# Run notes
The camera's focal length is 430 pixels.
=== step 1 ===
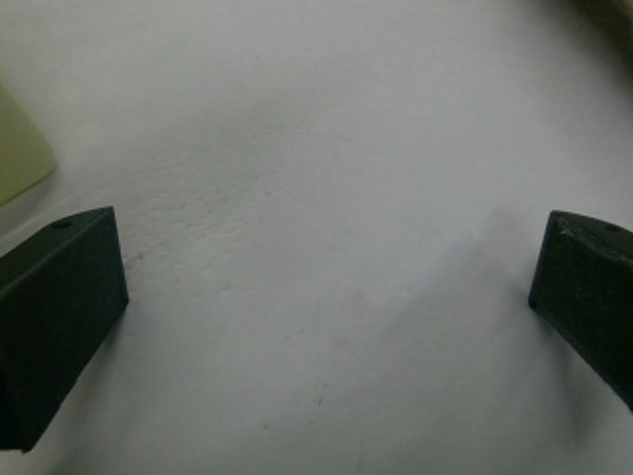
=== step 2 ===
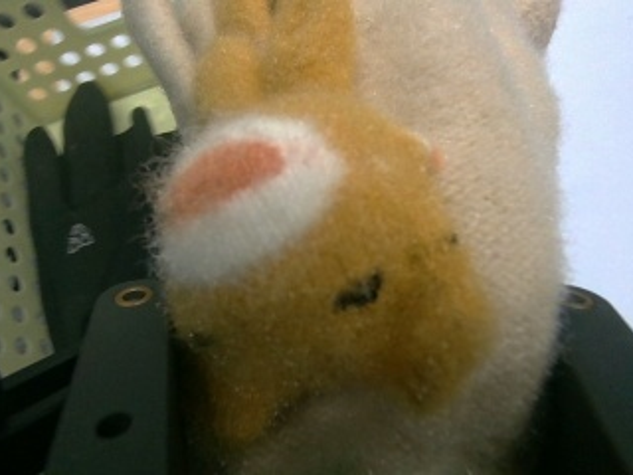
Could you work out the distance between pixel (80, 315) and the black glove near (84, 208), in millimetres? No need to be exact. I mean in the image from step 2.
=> 52
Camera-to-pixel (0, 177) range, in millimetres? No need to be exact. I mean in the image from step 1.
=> 96
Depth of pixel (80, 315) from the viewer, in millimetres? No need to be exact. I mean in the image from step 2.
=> 192
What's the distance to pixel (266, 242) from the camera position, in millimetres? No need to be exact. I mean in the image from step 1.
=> 104
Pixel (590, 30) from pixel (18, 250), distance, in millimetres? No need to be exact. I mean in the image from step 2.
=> 345
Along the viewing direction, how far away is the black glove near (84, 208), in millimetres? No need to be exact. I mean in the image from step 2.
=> 207
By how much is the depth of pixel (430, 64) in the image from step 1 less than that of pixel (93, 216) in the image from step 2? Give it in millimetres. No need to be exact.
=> 71
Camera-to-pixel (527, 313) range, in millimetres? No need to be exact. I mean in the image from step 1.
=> 101
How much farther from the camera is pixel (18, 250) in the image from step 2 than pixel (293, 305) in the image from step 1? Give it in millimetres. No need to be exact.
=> 107
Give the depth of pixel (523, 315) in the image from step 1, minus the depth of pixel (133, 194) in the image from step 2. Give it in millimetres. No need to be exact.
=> -105
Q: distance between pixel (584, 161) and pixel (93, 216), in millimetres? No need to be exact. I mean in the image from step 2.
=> 260
